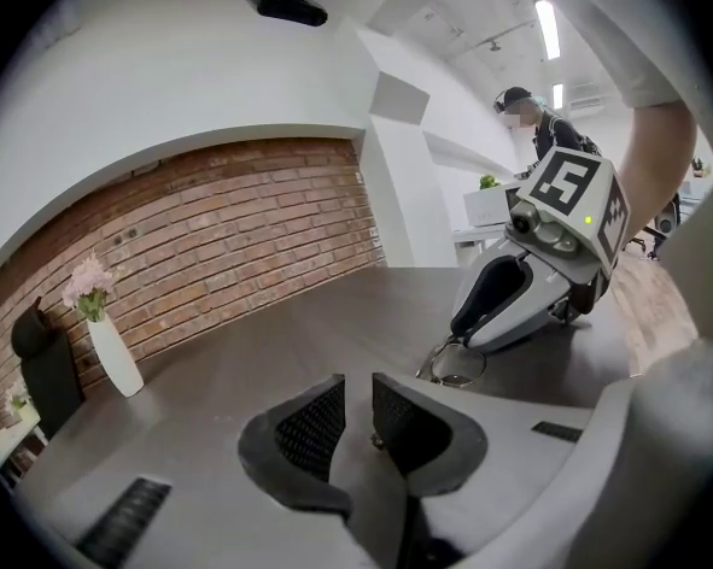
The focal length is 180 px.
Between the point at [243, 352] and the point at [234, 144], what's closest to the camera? point at [243, 352]
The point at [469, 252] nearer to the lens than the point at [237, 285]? nope
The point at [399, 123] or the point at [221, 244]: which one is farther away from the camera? point at [399, 123]
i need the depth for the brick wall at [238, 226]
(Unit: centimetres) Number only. 62.3
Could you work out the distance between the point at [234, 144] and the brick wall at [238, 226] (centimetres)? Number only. 37.3
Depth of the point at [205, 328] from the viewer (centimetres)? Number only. 57.0
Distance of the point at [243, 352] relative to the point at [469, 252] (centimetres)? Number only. 163.4
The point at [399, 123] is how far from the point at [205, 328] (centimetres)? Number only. 136.4
